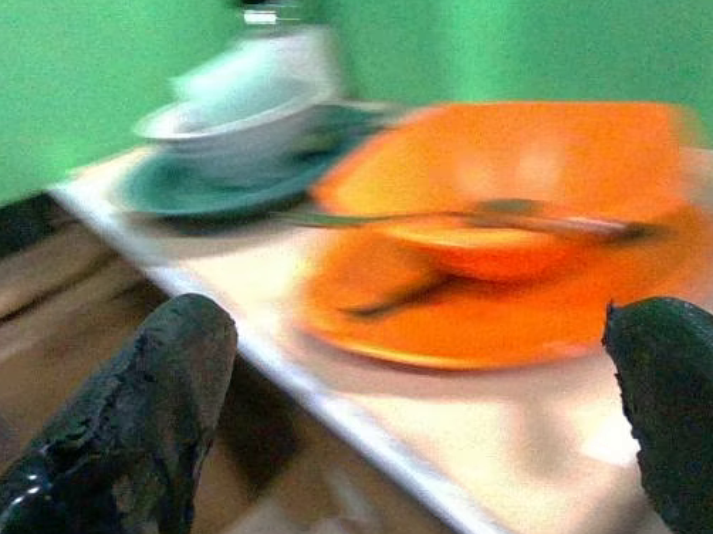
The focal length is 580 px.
From the lens, the spot at (698, 271) is about 22 cm away.
The spot at (477, 90) is farther from the camera than the spot at (539, 459) by 33 cm.
The real-world distance between the spot at (698, 271) and the spot at (409, 338) is approximately 12 cm.
The distance between the lens and the spot at (469, 20) is 49 cm.
The spot at (409, 338) sits 26 cm from the camera.
Of the pair the spot at (513, 472) and the spot at (453, 362), the one farther out is the spot at (453, 362).
distance from the spot at (513, 472) to the spot at (453, 362) is roughly 5 cm
The distance of the spot at (477, 90) from the spot at (469, 20) is about 6 cm.
